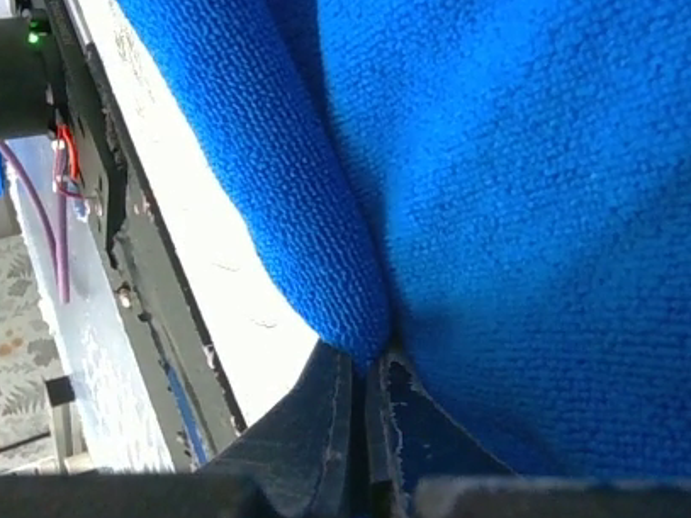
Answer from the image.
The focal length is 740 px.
Along the camera's viewing axis, pixel [323, 435] is 8.9 centimeters out.
The Euclidean distance from pixel [323, 435] to pixel [420, 107] measures 5.4 centimeters.
Looking through the camera, pixel [85, 442] is about 81.0 centimeters away.
From the lens, pixel [38, 60] is about 37.8 centimeters away.
Pixel [48, 289] lies at roughly 76.9 centimeters from the camera.
The vector from pixel [426, 143] to pixel [499, 235] has a length of 1.9 centimeters.
Pixel [420, 107] sits 11.5 centimeters from the camera.
